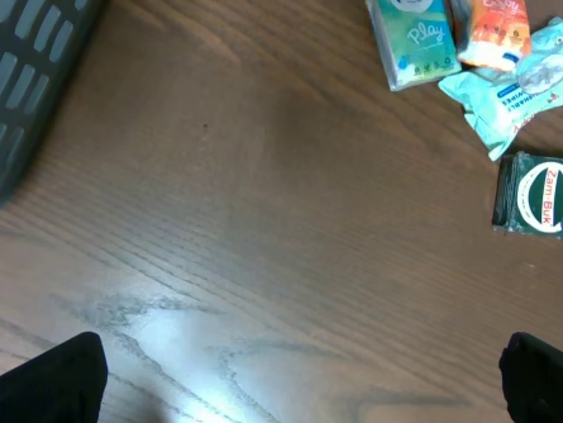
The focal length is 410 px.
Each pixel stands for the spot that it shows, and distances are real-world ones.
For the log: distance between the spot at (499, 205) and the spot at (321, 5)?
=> 0.216m
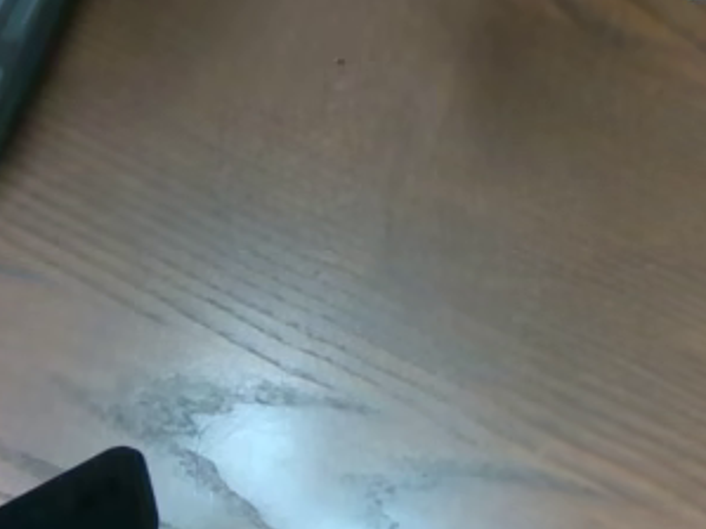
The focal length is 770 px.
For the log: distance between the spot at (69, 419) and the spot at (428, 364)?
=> 0.146m
